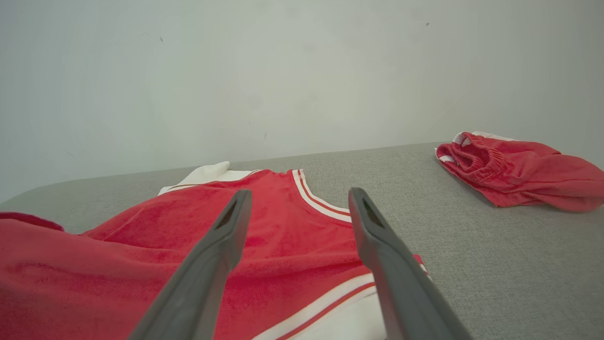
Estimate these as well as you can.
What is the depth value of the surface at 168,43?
approximately 56.1 cm

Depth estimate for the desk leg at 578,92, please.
no desk leg in this image

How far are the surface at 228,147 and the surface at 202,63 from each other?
approximately 20.1 cm

